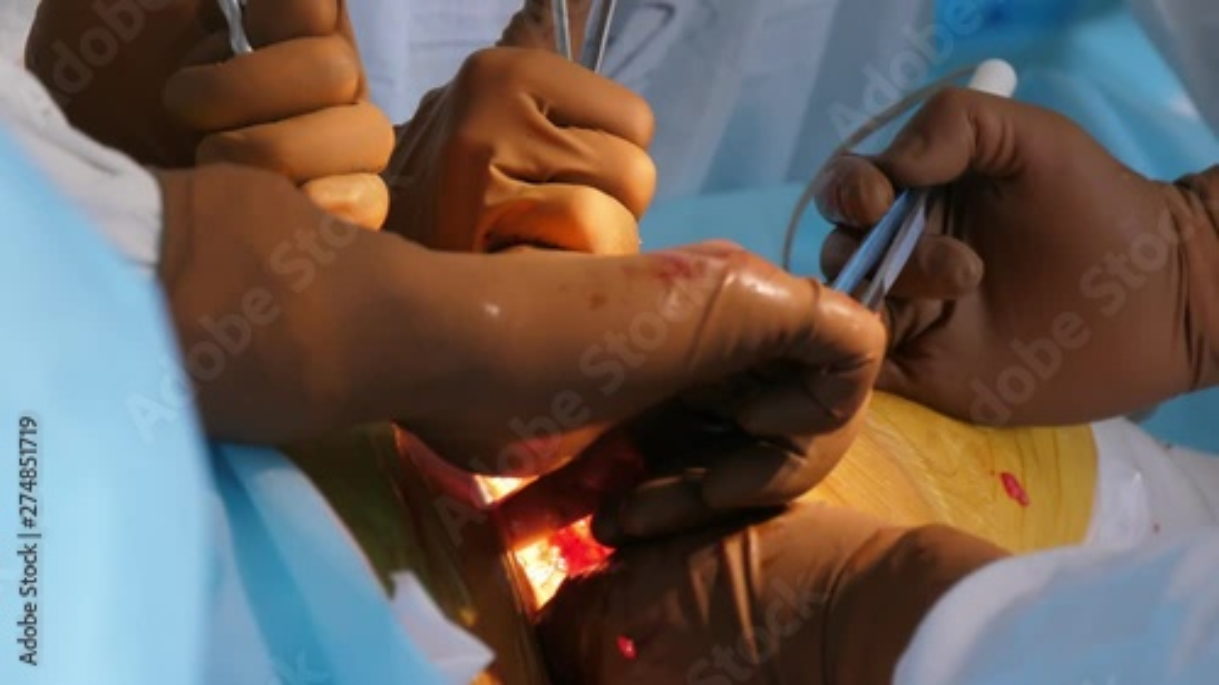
Let me know the depth of the brown latex surgical glove @ (483, 332).
772 millimetres
Let me know the depth of the spot at pixel (754, 474).
885 millimetres
Let me know the depth of the spot at pixel (101, 481).
675 millimetres
Let me know the depth of the spot at pixel (374, 244).
776 millimetres
